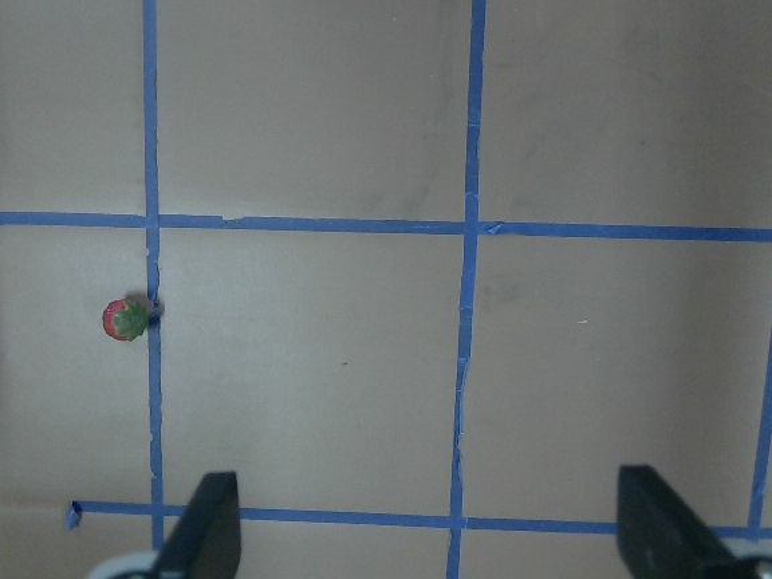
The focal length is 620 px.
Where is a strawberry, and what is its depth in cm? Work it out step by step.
Pixel: (126, 316)
Edge pixels: (125, 299), (125, 339)
Size in the image = 339 - 299 = 40 px
Actual size ≈ 3.0 cm
Distance = focal length * actual size / size in the image = 620 * 3.0 / 40 = 46.5 cm
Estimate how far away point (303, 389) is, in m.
0.488
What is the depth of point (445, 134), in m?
0.460
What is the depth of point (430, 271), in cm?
47.3
